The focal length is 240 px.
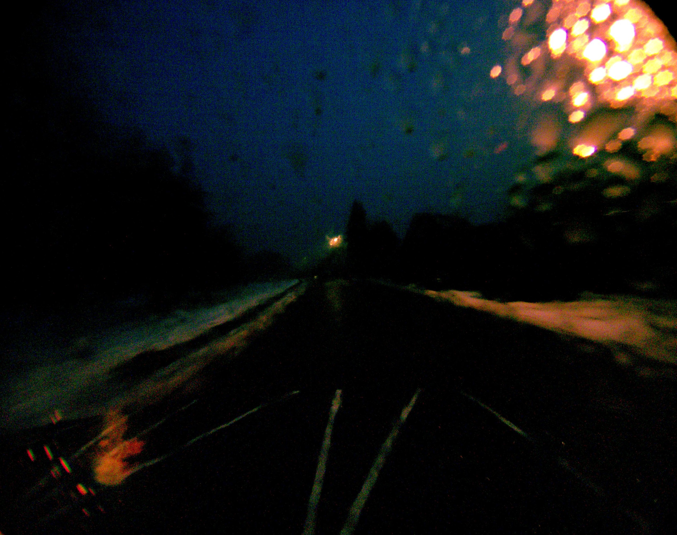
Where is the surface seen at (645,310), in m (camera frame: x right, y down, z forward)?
(10.14, 1.35, 7.89)

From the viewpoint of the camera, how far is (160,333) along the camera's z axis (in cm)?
653

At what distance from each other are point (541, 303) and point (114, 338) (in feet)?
51.5

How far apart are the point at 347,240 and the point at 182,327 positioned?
145ft

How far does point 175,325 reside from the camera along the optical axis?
295 inches

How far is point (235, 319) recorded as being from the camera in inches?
317

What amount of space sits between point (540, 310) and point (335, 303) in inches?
316

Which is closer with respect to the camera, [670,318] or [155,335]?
[155,335]

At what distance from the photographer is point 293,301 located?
39.1 feet

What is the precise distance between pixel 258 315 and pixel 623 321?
11.2 metres

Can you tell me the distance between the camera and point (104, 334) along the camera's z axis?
847 cm

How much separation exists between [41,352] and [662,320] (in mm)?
17657

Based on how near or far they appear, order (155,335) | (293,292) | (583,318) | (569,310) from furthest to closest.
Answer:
(293,292) → (569,310) → (583,318) → (155,335)

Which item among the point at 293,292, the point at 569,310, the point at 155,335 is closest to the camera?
the point at 155,335

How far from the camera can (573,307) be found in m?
8.95

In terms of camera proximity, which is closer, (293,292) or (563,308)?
(563,308)

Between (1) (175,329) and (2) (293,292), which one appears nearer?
(1) (175,329)

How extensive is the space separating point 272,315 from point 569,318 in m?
9.18

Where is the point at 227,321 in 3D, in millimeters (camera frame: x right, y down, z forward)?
(-3634, 1646, 7687)

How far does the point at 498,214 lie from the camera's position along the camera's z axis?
117 cm

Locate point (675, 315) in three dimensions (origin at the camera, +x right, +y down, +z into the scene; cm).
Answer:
(1003, 136, 711)

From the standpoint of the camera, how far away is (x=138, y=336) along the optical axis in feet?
21.7

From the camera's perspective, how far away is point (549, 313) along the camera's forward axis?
7.72m
